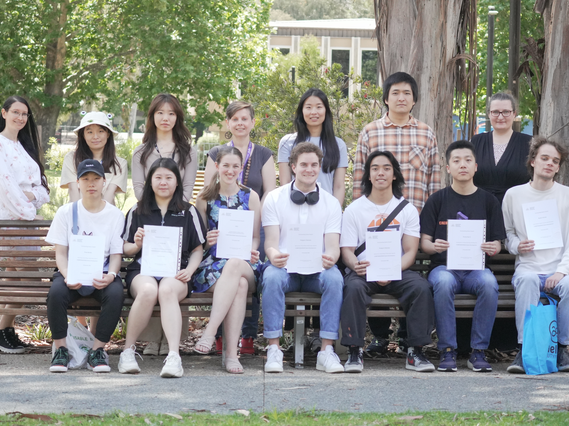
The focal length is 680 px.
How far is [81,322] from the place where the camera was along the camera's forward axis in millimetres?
6003

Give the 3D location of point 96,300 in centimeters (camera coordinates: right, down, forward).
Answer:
(-143, 67, 519)

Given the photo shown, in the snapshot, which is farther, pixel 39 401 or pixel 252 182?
pixel 252 182

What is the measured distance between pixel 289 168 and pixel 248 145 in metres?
0.41

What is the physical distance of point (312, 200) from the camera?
17.9 ft

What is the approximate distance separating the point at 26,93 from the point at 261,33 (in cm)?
997

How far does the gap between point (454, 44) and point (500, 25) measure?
2031 centimetres

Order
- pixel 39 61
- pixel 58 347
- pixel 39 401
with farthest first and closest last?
pixel 39 61, pixel 58 347, pixel 39 401

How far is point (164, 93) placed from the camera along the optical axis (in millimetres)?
5860

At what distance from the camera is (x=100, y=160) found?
19.1ft

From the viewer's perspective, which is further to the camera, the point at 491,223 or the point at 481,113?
the point at 481,113

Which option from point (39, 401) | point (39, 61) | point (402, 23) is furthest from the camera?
point (39, 61)

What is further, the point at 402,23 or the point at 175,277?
the point at 402,23

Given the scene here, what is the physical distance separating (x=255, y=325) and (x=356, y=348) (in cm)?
101

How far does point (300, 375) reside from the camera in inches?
196

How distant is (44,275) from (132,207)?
0.90m

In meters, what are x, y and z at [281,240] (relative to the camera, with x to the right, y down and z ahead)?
(-0.03, 0.22, 5.47)

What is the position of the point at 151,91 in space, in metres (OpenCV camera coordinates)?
(-4.82, -4.42, 24.78)

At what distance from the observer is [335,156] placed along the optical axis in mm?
5945

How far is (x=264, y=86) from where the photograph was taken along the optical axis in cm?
887

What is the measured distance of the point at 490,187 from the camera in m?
5.93

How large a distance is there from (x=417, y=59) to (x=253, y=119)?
7.00ft

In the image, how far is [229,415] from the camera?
3.95m
